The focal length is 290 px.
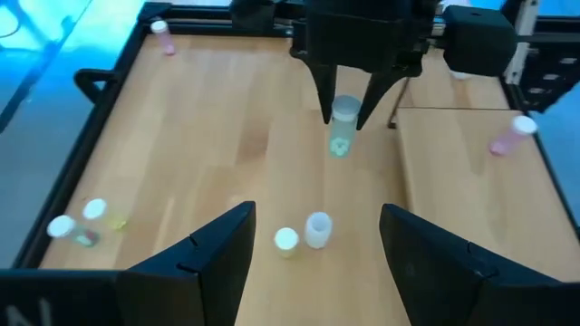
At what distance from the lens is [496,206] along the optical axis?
1.263ft

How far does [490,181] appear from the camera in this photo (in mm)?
402

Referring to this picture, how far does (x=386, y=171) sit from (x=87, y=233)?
0.44 metres

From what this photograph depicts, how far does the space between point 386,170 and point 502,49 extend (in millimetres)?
298

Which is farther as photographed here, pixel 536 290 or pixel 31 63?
pixel 31 63

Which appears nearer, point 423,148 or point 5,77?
point 423,148

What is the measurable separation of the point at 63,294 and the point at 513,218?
0.47 m

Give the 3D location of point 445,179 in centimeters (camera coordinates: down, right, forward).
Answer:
(2.0, 21.2, 40.5)

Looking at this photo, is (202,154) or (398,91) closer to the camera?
(202,154)

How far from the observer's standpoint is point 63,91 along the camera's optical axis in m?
1.73

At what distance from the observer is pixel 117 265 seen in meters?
0.40

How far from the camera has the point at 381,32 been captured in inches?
5.52

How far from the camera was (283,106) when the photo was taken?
0.53 metres

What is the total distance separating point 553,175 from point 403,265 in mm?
509

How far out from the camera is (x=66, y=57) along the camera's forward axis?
188.0 centimetres

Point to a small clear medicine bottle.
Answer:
(342, 128)

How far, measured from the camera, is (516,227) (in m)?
0.37

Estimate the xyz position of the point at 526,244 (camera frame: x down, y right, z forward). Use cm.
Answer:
(9.8, 29.1, 36.0)
